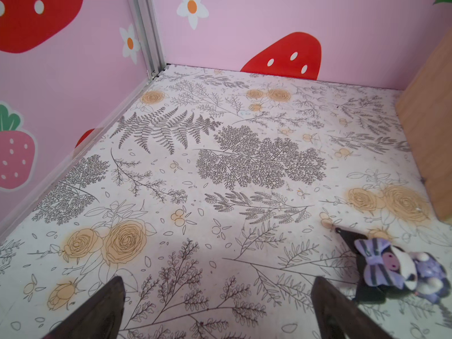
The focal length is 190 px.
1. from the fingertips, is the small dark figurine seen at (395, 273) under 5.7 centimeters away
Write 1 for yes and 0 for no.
0
